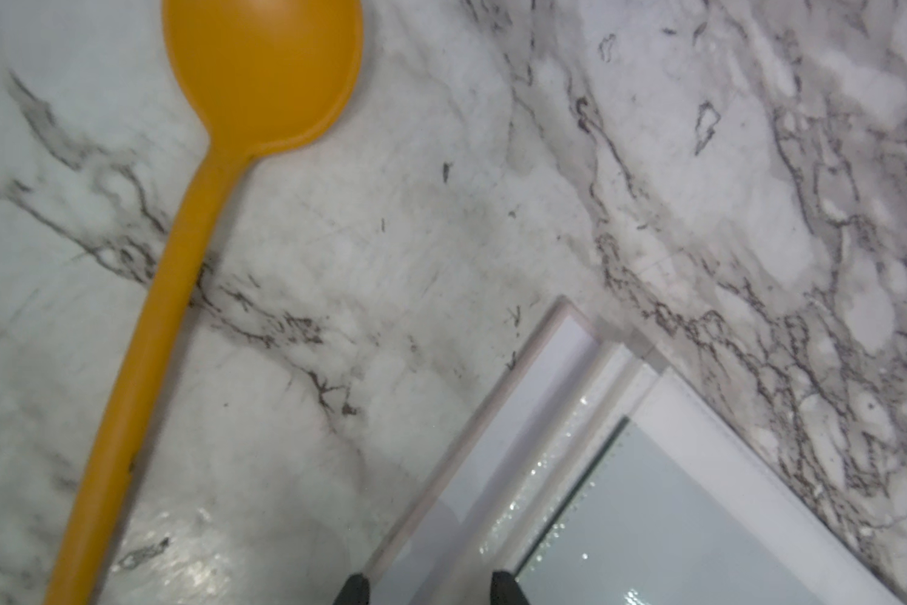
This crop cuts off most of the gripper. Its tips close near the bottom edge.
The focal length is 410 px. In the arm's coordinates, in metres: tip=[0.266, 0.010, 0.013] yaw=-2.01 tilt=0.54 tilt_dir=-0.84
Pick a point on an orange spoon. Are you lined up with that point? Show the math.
Orange spoon: pixel (199, 240)
Going straight down, the gripper lands at: (420, 583)
Error right in the picture: about -0.047 m
Error up in the picture: about 0.074 m
Picture right, in the arm's axes = (cos(yaw), sin(yaw)) = (cos(-2.01), sin(-2.01)) = (-0.425, -0.905)
Picture up, in the arm's axes = (-sin(yaw), cos(yaw)) = (0.905, -0.425)
Move = error right * picture right + error up * picture up = -0.047 * (-0.425, -0.905) + 0.074 * (0.905, -0.425) = (0.087, 0.011) m
New position = tip + move = (0.266, 0.010) + (0.087, 0.011) = (0.353, 0.021) m
Length of the move = sqrt(0.087^2 + 0.011^2) = 0.088 m
Lined up (within 0.02 m)? 0.088 >= 0.02, so no
